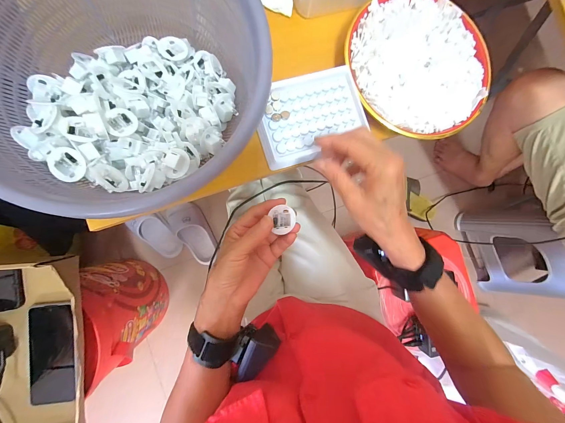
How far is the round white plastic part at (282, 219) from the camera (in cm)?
26.7
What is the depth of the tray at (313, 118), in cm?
30.3
